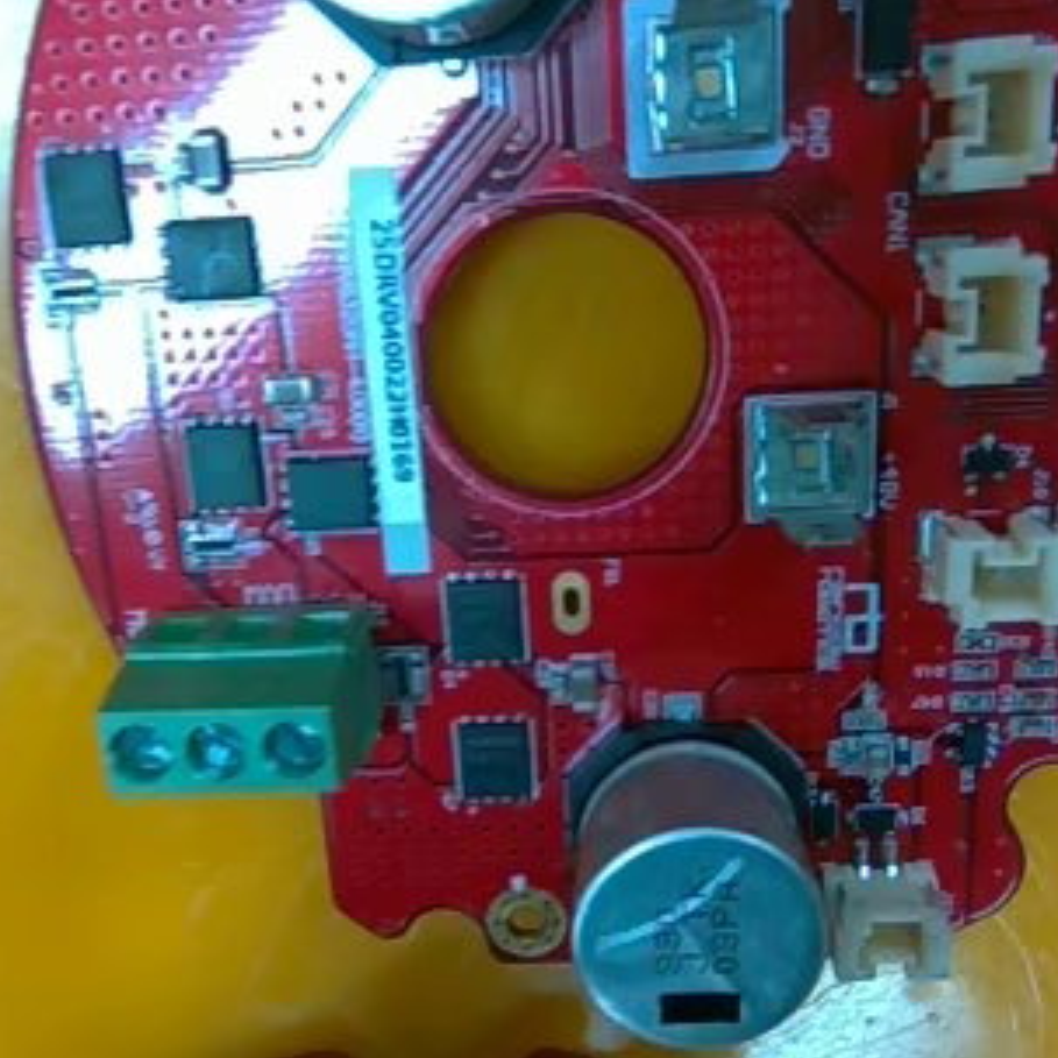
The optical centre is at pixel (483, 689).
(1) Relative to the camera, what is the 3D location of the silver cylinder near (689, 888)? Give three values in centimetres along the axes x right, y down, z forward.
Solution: (1.3, 1.2, 8.5)
